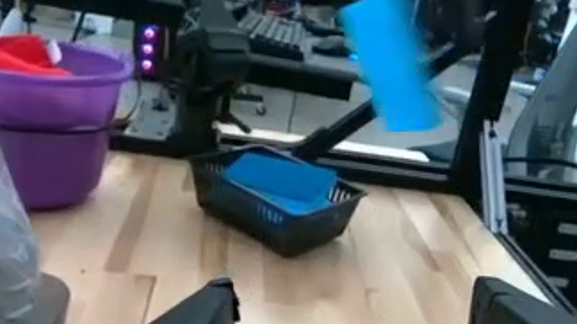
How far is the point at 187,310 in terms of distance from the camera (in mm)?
90

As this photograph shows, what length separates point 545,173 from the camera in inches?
35.26

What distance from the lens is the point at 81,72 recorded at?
0.591 metres

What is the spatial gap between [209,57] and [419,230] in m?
0.308

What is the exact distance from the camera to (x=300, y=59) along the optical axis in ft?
3.871

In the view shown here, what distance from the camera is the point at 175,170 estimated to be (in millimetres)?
697

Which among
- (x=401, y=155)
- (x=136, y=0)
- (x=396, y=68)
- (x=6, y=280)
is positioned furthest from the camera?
(x=136, y=0)

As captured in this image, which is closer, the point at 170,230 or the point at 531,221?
the point at 170,230

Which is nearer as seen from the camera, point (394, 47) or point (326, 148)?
point (394, 47)

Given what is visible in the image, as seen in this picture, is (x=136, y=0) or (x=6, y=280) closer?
(x=6, y=280)

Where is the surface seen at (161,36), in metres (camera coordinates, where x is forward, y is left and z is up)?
(1.142, 0.245, 0.241)

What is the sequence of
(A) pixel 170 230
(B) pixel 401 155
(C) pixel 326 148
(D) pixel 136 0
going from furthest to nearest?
(D) pixel 136 0
(B) pixel 401 155
(C) pixel 326 148
(A) pixel 170 230

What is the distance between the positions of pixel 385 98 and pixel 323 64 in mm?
806

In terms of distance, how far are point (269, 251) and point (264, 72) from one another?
0.683 m

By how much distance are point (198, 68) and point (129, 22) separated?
59.4cm

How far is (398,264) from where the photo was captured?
557 millimetres

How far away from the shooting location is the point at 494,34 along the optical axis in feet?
2.362

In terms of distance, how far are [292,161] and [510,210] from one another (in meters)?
0.354

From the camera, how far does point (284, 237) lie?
519 mm

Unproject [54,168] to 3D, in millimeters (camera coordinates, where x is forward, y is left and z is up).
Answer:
(524, 210, -6)

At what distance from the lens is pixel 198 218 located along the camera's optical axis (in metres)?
0.585

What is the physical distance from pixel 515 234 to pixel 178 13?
736 millimetres

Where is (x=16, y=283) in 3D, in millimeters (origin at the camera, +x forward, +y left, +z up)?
(261, 123, -55)
